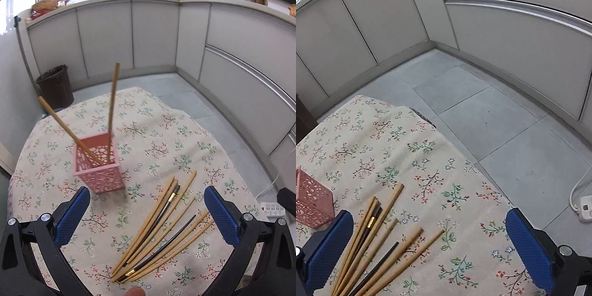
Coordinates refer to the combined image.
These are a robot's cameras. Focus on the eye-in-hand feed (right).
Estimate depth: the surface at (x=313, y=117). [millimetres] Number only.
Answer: 996
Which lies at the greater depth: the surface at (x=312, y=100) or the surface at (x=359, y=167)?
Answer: surface at (x=312, y=100)
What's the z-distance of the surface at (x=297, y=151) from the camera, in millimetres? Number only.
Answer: 473
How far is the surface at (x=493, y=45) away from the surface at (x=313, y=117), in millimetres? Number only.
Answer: 1112
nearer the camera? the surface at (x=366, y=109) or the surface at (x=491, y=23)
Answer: surface at (x=366, y=109)
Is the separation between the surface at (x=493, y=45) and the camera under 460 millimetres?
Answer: nope
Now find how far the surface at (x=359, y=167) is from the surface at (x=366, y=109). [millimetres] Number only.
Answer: 192
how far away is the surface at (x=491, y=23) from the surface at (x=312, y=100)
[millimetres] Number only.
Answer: 1167
